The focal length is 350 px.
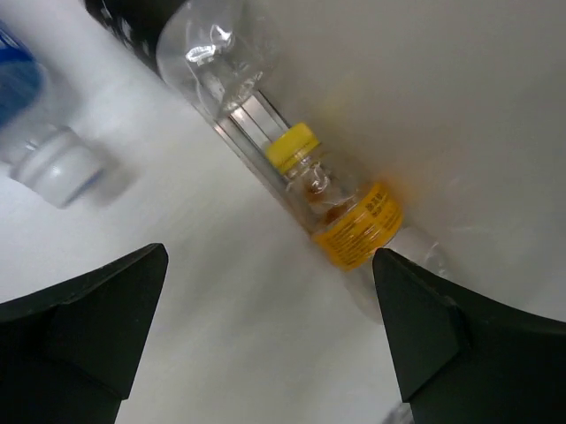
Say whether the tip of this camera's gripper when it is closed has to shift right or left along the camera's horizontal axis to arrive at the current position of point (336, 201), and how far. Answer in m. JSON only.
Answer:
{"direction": "right", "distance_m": 0.038}

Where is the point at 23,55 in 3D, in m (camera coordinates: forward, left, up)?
(0.140, 0.106, 0.066)

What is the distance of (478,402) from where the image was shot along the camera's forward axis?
0.234 feet

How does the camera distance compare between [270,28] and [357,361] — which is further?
[357,361]

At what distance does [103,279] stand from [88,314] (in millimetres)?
12

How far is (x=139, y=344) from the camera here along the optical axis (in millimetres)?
125

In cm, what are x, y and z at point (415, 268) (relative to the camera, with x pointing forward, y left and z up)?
(11.4, -4.4, -1.7)

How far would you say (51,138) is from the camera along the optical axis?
14.8 centimetres

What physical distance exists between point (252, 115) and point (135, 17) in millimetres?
90

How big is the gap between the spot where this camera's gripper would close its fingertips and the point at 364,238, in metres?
0.071

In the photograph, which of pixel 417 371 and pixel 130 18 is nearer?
pixel 417 371

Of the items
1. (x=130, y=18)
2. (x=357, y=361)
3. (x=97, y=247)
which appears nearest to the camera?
(x=130, y=18)

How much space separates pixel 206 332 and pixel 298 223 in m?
0.092

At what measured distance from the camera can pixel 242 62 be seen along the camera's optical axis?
0.542ft

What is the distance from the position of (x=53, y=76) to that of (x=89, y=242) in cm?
9.1

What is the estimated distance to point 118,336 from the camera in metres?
0.109

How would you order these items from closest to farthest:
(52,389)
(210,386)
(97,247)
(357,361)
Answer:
(52,389) < (97,247) < (210,386) < (357,361)

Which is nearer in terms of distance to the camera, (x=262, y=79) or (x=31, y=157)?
(x=31, y=157)

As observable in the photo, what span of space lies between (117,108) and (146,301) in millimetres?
118

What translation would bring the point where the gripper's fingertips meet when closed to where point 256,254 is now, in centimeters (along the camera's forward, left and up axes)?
(7.7, 1.1, -0.8)

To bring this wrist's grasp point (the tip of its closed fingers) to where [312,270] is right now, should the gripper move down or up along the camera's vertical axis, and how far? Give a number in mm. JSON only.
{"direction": "down", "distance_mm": 20}

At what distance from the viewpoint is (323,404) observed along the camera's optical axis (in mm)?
256

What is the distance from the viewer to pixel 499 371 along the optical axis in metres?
0.063

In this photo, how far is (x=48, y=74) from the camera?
179 millimetres

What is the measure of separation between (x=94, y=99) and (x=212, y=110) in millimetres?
68

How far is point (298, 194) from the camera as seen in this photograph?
0.705 feet

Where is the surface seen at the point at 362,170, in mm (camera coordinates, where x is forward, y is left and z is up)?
(209, -48, 28)
